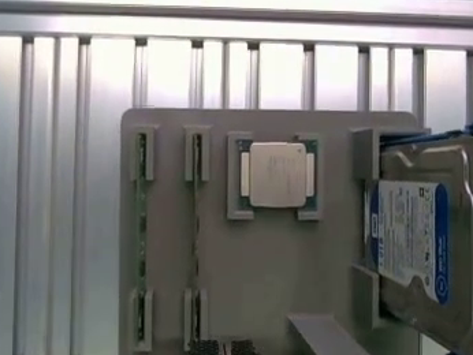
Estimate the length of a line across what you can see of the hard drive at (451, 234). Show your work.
Real size ≈ 10.2 cm
Edges: (451, 137), (451, 351)
Apparent size = 351 - 137 = 214 px
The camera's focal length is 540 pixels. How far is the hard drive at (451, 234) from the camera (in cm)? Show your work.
Depth = focal length × real size / apparent size = 540 × 10.2 / 214 = 25.7 cm
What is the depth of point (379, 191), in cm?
34.1
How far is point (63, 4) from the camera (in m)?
0.380
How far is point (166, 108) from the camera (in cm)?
37.5
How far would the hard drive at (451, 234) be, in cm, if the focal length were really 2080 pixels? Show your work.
Depth = focal length × real size / apparent size = 2080 × 10.2 / 214 = 99.1 cm
